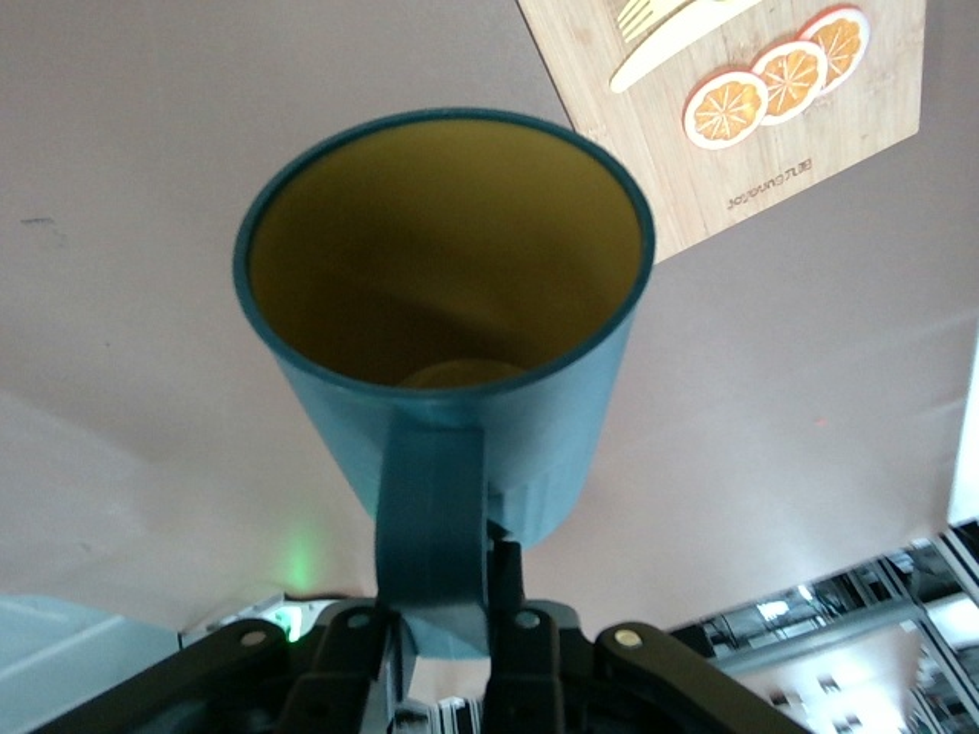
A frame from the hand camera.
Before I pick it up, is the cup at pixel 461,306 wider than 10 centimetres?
no
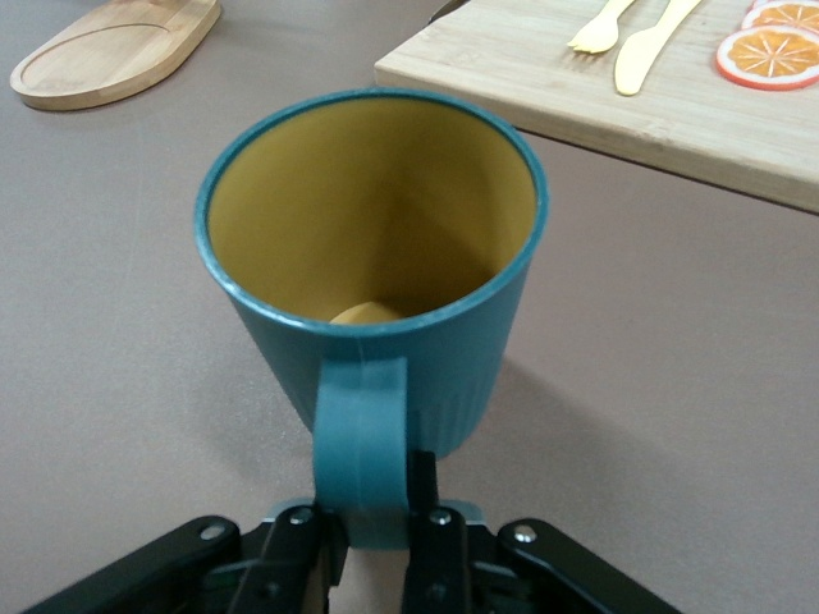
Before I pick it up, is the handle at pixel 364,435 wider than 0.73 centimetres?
yes
